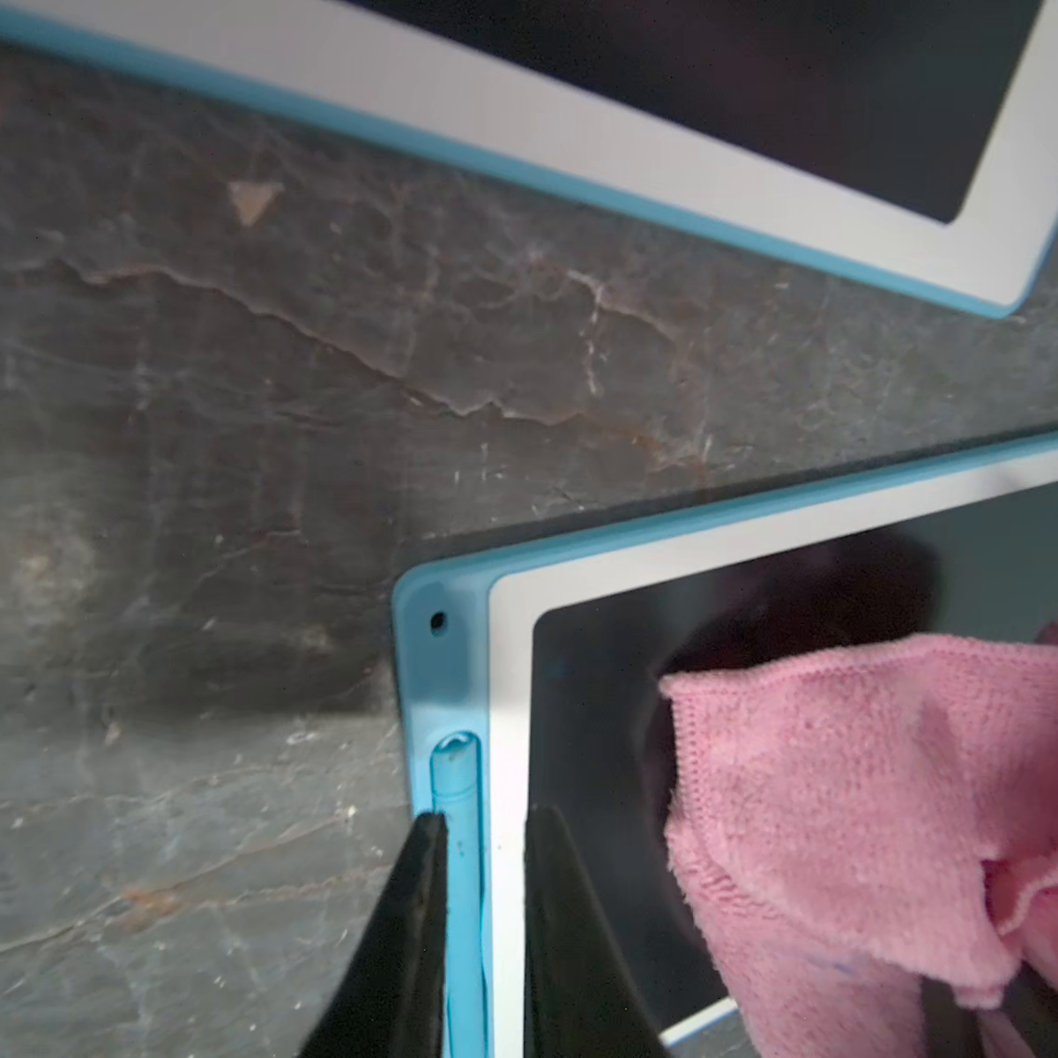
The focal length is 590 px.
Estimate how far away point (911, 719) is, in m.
0.133
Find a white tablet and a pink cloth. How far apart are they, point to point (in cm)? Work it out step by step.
White tablet: pixel (871, 141), depth ≈ 9.7 cm
Pink cloth: pixel (935, 813), depth ≈ 13.3 cm
Gap in the image plane ≈ 12.7 cm
Depth gap = 13.3 - 9.7 = 3.6 cm
Straight-line distance = sqrt(gap in the image plane^2 + depth gap^2) = sqrt(12.7^2 + 3.6^2) = 13.2 cm
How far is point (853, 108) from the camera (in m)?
0.094
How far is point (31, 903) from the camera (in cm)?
10.0
